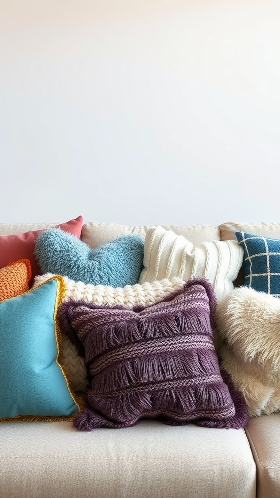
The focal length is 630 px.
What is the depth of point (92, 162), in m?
2.843
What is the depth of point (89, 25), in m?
2.769
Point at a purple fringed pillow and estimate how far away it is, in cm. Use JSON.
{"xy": [154, 362], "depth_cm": 183.0}
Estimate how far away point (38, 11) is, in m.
2.772
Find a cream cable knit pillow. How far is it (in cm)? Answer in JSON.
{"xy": [112, 299], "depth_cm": 204.5}
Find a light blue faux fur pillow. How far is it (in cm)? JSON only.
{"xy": [90, 260], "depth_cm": 224.5}
